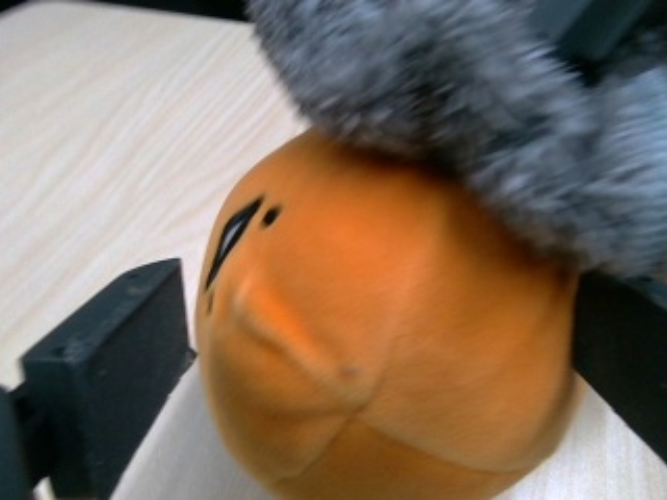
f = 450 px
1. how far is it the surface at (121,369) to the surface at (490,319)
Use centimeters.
The distance separating the surface at (121,369) and the surface at (490,319) is roughly 6.4 cm.
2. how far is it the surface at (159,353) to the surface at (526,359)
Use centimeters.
The distance separating the surface at (159,353) and the surface at (526,359) is roughly 6.9 cm.
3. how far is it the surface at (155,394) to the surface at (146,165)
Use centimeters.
The distance separating the surface at (155,394) and the surface at (146,165) is roughly 24.1 cm.
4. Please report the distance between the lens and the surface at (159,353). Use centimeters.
The surface at (159,353) sits 8.4 cm from the camera.
